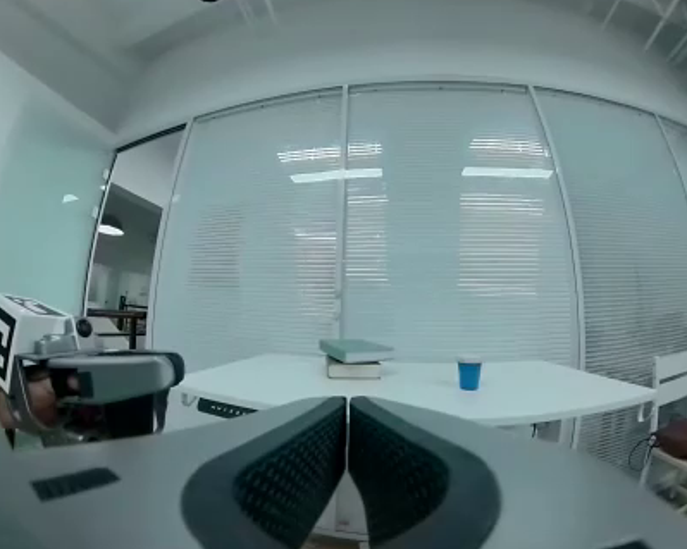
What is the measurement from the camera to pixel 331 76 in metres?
1.361

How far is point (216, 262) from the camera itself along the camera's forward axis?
1294 mm

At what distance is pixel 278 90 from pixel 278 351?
1534 millimetres

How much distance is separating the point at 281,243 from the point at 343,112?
805 millimetres

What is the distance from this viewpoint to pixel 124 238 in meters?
3.008

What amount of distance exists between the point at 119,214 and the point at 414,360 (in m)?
4.131

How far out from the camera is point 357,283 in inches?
45.20

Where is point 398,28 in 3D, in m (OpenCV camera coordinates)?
(0.375, -1.694, 1.352)

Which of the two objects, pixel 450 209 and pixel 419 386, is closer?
pixel 419 386

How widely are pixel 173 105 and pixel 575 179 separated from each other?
273.7cm

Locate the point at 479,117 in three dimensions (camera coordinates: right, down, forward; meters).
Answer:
(0.728, -0.835, 1.164)

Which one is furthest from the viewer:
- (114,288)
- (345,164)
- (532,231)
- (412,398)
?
(114,288)

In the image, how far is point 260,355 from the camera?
46.06 inches

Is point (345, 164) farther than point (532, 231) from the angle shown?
Yes

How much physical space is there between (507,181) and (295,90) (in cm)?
130.6

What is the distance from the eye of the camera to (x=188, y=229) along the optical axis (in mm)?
1363

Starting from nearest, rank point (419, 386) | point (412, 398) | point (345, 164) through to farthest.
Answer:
1. point (412, 398)
2. point (419, 386)
3. point (345, 164)

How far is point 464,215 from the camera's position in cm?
110.3

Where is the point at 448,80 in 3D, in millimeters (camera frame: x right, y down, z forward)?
(593, -1099, 1197)

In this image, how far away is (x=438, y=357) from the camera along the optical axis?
1.034 metres

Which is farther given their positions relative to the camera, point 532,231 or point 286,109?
point 286,109

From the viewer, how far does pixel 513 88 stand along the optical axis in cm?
114.6

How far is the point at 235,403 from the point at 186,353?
3.123 feet
